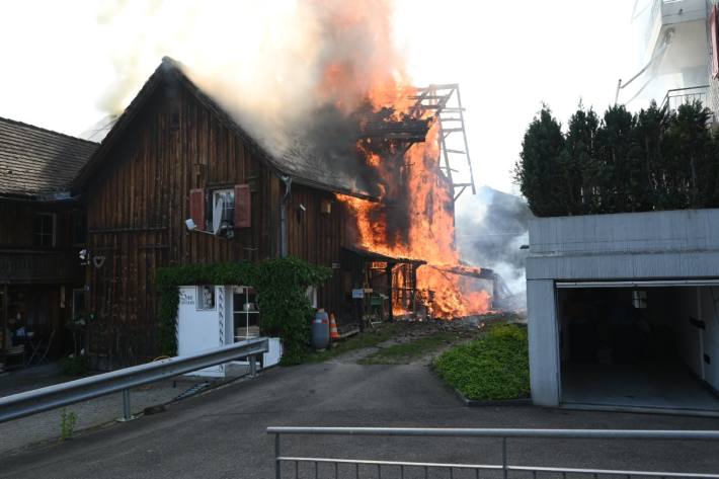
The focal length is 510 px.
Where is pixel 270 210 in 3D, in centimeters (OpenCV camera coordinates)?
(-252, -84, 1463)

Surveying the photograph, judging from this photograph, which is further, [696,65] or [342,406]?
[696,65]

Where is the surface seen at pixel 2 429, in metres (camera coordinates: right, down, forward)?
(-7.22, 3.85, 10.39)

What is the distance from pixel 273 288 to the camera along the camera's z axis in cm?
1405

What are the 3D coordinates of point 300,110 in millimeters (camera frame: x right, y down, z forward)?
(-2325, -5047, 20172)

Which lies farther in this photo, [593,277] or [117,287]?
[117,287]

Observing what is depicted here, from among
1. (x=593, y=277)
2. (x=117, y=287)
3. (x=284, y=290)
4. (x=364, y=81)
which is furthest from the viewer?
(x=364, y=81)

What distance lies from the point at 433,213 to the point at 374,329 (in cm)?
1081

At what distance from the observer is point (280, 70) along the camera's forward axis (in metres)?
19.4

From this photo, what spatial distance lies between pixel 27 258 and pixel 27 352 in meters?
3.70

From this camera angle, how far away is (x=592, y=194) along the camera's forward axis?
9.42 metres

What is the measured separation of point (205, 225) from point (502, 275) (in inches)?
1199

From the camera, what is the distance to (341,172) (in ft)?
63.0

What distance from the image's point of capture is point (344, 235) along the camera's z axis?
19.0m

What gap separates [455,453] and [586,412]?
316 centimetres

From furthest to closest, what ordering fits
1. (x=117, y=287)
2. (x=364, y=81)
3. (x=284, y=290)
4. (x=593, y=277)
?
(x=364, y=81) → (x=117, y=287) → (x=284, y=290) → (x=593, y=277)

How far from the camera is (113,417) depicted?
1049cm

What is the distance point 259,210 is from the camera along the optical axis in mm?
14883

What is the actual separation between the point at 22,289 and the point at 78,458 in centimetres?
1581

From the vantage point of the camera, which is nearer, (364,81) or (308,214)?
(308,214)

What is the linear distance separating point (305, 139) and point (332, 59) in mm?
4889

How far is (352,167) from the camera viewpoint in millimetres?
20781

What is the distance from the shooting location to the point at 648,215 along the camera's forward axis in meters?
8.64
